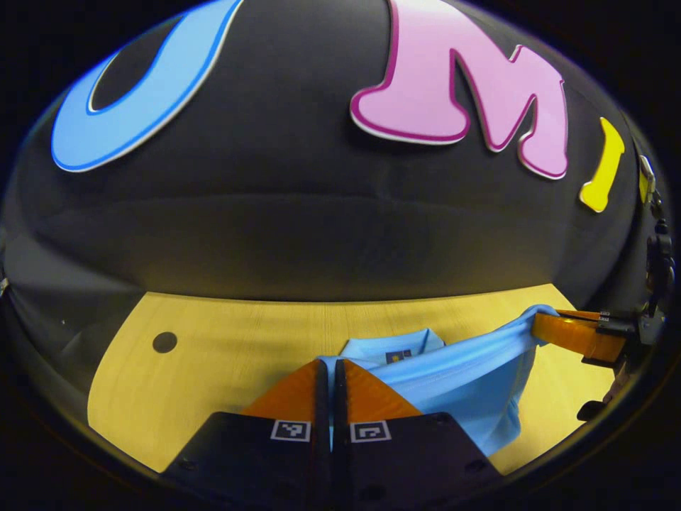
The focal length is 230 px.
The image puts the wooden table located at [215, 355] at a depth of 26 cm.
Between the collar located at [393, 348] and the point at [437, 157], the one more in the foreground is the point at [437, 157].
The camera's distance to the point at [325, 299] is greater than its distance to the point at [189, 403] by 17 cm.
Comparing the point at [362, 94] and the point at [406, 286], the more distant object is the point at [406, 286].
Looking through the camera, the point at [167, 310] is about 32 cm away.
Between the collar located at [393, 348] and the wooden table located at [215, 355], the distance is 27 cm.
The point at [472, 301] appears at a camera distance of 39 cm.
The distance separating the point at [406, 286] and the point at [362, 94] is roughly 29 cm.
